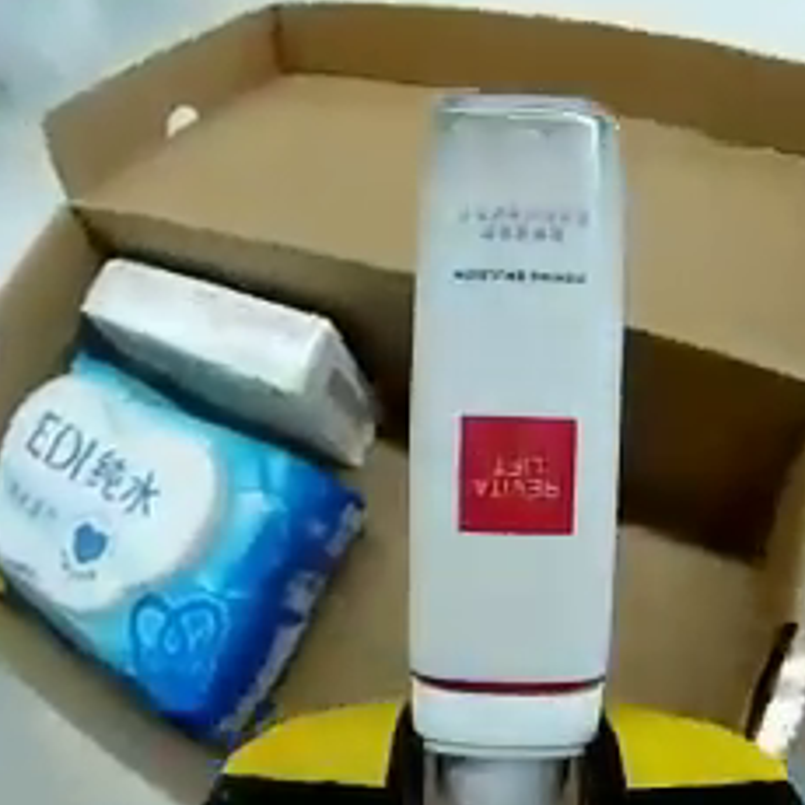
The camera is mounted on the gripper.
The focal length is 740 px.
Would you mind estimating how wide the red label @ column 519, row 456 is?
15 millimetres.

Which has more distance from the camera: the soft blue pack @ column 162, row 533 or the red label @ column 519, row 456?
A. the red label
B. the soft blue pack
B

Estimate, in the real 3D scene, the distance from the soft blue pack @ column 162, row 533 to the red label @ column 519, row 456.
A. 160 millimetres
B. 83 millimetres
A

